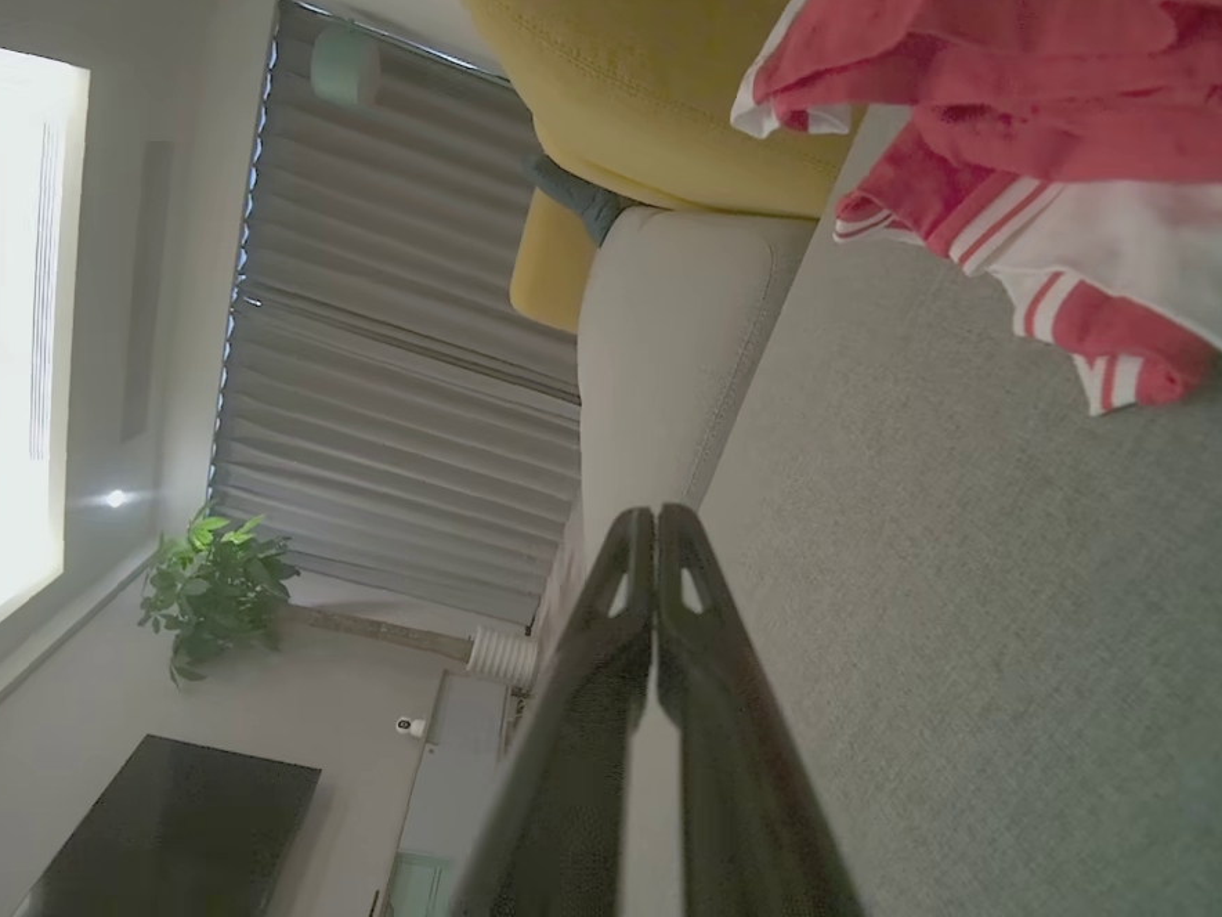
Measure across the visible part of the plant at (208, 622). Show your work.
Real span ≈ 72.4 cm
Opposite edges: (194, 679), (232, 530)
Span in the image = √((232 - 194)² + (679 - 530)²) = 154 px
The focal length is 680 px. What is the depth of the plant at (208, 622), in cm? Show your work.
Depth = focal length × real span / span in the image = 680 × 72.4 / 154 = 319.7 cm
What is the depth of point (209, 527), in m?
3.44
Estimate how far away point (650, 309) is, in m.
1.03
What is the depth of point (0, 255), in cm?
234.1
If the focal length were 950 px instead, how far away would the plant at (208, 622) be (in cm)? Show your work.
Depth = focal length × real span / span in the image = 950 × 72.4 / 154 = 446.6 cm
